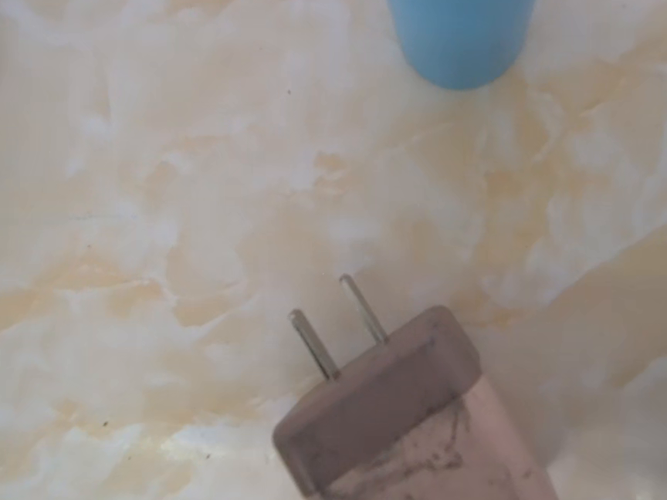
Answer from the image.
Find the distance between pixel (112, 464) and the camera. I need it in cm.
13.6 cm from the camera.
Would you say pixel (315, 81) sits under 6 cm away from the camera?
No.
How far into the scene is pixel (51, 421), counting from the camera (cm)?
Its depth is about 14.1 cm.
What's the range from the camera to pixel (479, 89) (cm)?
Approximately 11.4 cm.
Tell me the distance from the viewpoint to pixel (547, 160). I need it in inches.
Looks like 4.3 in.
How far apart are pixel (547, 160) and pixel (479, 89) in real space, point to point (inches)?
About 0.8 in apart.
